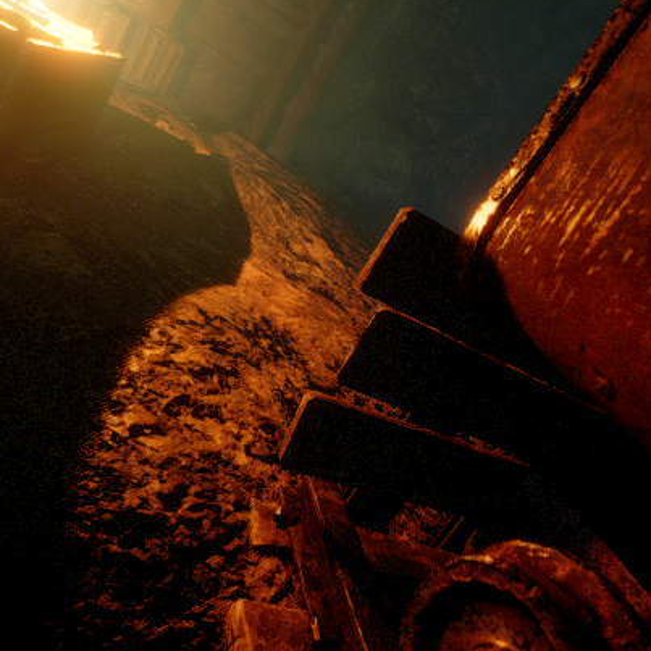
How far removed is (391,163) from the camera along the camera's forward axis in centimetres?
847

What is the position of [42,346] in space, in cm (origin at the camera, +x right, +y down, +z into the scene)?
(-70, 5, 125)

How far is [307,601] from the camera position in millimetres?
1098

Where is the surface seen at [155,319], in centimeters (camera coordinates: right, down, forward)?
(-55, -3, 165)

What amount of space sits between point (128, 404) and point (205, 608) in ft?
1.60

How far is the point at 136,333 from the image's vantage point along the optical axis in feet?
4.90

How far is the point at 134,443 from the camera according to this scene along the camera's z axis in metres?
1.17

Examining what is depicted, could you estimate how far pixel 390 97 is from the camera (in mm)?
7781

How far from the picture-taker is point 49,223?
5.83ft

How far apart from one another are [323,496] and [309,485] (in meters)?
0.05

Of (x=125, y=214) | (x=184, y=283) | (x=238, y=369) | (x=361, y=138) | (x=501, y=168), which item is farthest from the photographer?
(x=501, y=168)

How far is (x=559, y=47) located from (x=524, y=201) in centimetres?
875

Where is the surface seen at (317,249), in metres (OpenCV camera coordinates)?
(-0.07, -0.61, 4.01)

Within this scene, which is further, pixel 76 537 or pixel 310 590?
pixel 310 590

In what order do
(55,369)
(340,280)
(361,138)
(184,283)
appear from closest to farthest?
1. (55,369)
2. (184,283)
3. (340,280)
4. (361,138)

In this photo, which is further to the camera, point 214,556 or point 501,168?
point 501,168

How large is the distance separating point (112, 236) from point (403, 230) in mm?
1460

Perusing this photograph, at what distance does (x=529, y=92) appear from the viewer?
824 centimetres

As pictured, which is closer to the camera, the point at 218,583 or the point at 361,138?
the point at 218,583

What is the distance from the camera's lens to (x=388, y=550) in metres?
1.42

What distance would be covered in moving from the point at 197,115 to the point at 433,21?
3780mm

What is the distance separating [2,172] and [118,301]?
937 millimetres

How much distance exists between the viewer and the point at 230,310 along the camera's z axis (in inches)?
83.9
